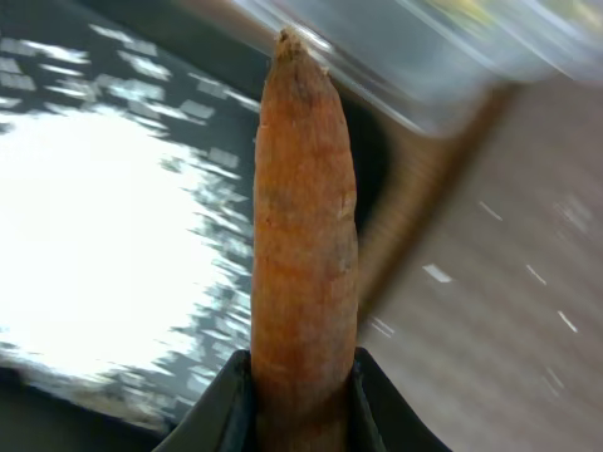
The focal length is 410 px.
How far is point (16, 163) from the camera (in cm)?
18.1
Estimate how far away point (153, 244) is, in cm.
19.2
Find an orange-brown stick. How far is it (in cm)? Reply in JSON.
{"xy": [307, 249], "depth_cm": 7.0}
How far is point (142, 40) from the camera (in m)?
0.184
